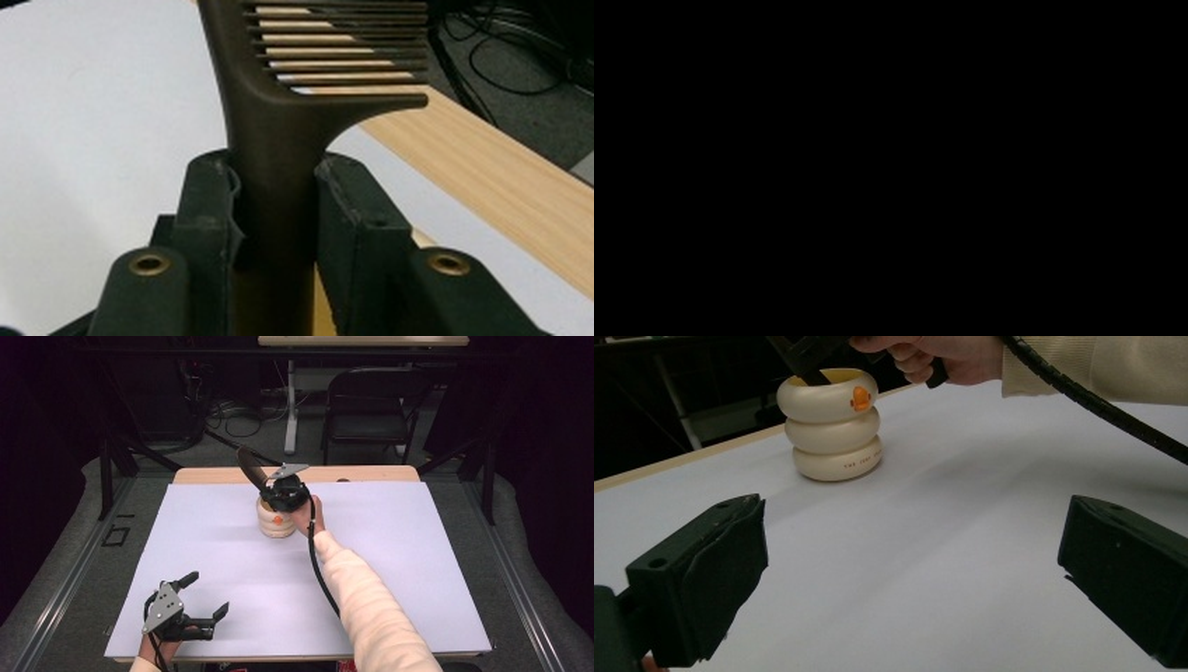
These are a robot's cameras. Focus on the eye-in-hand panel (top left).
Question: I want to know how far the comb at (x=284, y=120) is from the camera. Give it in cm. No need to be exact. Just the number.
Answer: 10

Question: Where along the depth axis is the spot at (x=175, y=241), counting from the camera in cm? No need to be exact. Just the number.
Answer: 7

Question: Between the spot at (x=243, y=72) and the spot at (x=534, y=36), which is nearer the lens?
Answer: spot at (x=243, y=72)

Question: Which is closer: the spot at (x=119, y=152), the spot at (x=560, y=42)?
Answer: spot at (x=119, y=152)

Question: Distance between the comb at (x=284, y=120) and the spot at (x=534, y=36) please
Give it in cm. No need to be exact. Just the number.
Answer: 178

Question: Which is closer to where the photo was taken from, the spot at (x=363, y=216) or the spot at (x=489, y=153)?
Answer: spot at (x=363, y=216)

